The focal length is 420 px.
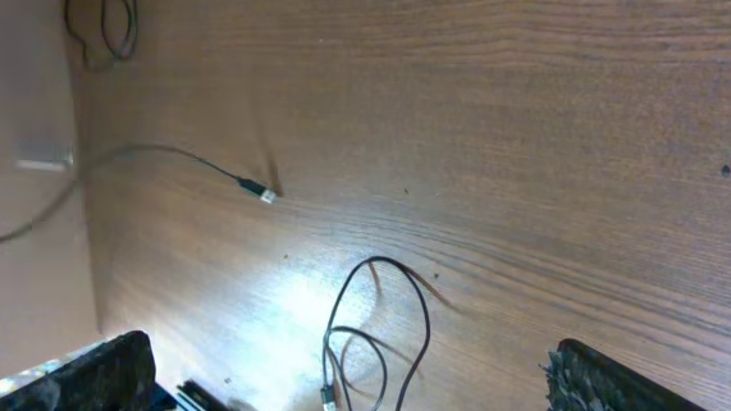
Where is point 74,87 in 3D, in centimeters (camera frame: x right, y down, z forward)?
(-53.5, -21.7, 74.6)

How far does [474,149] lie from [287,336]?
316 millimetres

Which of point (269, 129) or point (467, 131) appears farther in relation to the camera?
point (269, 129)

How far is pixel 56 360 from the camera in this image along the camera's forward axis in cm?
83.0

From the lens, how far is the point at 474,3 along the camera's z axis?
0.301 metres

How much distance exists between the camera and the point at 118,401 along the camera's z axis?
80 mm

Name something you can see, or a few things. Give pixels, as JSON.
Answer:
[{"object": "looped cable", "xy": [373, 334]}]

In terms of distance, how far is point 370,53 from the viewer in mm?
360

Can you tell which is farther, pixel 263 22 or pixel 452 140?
pixel 263 22

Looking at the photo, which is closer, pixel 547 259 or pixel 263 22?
pixel 547 259

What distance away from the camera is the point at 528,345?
31.8 centimetres

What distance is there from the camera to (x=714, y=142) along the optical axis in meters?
0.236

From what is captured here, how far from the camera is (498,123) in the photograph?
30.4cm

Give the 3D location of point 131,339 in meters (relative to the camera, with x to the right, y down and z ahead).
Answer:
(-0.049, 0.028, 0.085)

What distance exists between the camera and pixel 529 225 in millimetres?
304

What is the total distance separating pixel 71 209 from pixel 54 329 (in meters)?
0.247

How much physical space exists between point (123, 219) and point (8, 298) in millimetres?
283

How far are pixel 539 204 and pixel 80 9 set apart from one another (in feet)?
2.583
